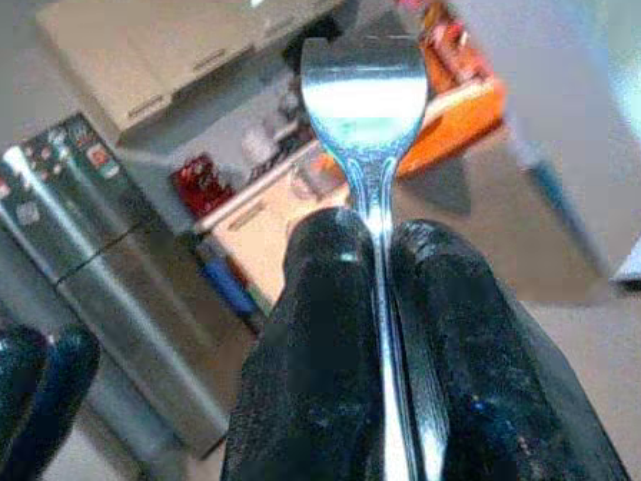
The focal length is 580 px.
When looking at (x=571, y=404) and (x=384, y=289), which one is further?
(x=384, y=289)

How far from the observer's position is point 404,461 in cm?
7.4

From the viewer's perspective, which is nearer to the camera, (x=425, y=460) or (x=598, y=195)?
(x=425, y=460)

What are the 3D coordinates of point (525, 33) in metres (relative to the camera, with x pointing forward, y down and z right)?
(0.401, -0.148, 0.147)

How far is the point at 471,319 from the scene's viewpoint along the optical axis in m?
0.066

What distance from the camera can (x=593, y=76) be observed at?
38.2 centimetres

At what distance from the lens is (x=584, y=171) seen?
44.2 cm

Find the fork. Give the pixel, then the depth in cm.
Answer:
[365,139], 12.0 cm

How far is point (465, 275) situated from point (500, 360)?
1.5 centimetres

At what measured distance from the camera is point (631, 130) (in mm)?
391

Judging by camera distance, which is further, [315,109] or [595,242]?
[595,242]

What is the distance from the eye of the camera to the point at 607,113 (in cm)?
39.4

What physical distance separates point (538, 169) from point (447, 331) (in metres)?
0.453

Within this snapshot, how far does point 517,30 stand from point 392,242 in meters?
0.364

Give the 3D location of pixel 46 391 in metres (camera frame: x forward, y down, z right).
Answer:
(0.164, 0.041, -0.075)

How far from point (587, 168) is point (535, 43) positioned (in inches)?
4.17

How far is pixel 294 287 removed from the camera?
0.244 feet

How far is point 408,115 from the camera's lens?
0.399ft
